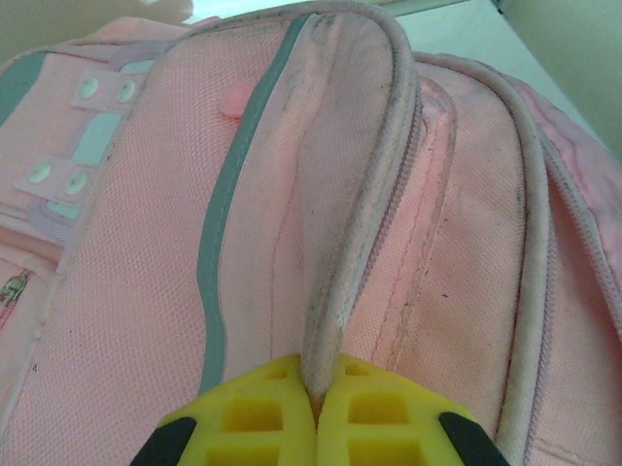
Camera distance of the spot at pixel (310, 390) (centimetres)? ~7 centimetres
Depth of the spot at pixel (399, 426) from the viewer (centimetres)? ~6 centimetres
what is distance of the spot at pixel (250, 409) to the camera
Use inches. ~3 inches
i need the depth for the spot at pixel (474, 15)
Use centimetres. ~52 centimetres
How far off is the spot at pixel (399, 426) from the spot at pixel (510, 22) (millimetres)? ~643 millimetres
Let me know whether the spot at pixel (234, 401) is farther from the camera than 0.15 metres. no
